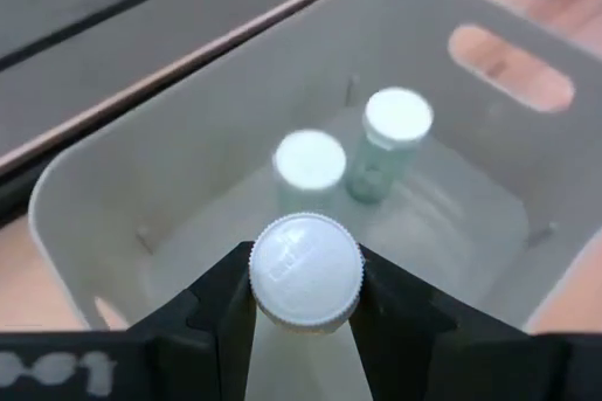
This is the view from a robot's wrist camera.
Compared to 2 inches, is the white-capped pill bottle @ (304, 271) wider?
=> no
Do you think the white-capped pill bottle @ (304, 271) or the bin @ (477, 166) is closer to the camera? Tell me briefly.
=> Going with the white-capped pill bottle.
